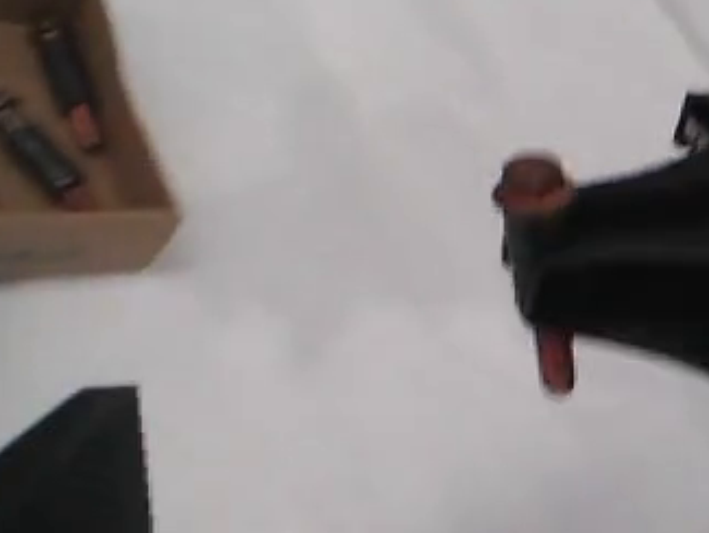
Estimate, in the real 3D scene, the distance from the surface at column 594, row 44 to the surface at column 99, row 531.
[A] 140cm
[B] 76cm
Answer: [B] 76cm
Estimate, in the real 3D scene, the distance from the surface at column 699, row 477 to the surface at column 428, row 370.
[A] 23cm
[B] 14cm
Answer: [A] 23cm
Estimate, in the real 3D scene, the distance from the surface at column 592, row 101 to the surface at column 326, row 518.
[A] 93cm
[B] 10cm
[C] 21cm
[D] 44cm
Answer: [D] 44cm
What's the range from the camera to the surface at column 699, row 477?
[A] 105cm
[B] 72cm
Answer: [B] 72cm
How far away does the surface at column 70, row 123 sit from the point where this was shot?
[A] 92cm
[B] 32cm
[C] 19cm
[D] 54cm
Answer: [D] 54cm
How far back from the lens is the surface at column 428, row 370?
[A] 173cm
[B] 62cm
[C] 103cm
Answer: [B] 62cm
For the surface at column 326, row 518 and the surface at column 594, row 44, which is farther from the camera?
[A] the surface at column 326, row 518
[B] the surface at column 594, row 44
Answer: [B] the surface at column 594, row 44
